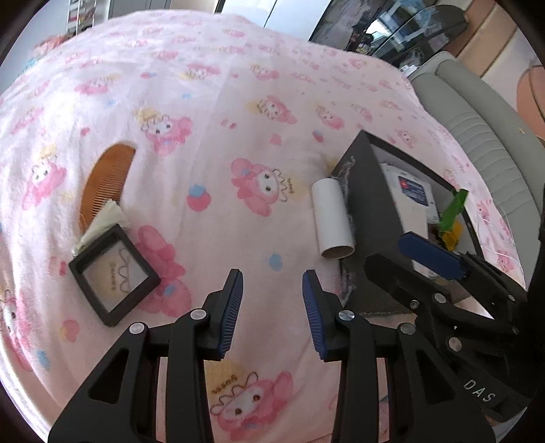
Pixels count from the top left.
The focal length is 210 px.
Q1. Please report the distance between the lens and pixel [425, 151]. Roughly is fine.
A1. 49 cm

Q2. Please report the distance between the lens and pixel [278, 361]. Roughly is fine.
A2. 17 cm

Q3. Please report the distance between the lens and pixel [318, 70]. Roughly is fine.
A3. 61 cm

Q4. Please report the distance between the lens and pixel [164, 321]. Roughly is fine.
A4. 15 cm

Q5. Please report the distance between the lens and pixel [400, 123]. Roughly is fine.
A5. 54 cm

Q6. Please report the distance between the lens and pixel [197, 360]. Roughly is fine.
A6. 6 cm

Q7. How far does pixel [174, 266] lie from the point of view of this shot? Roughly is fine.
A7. 18 cm

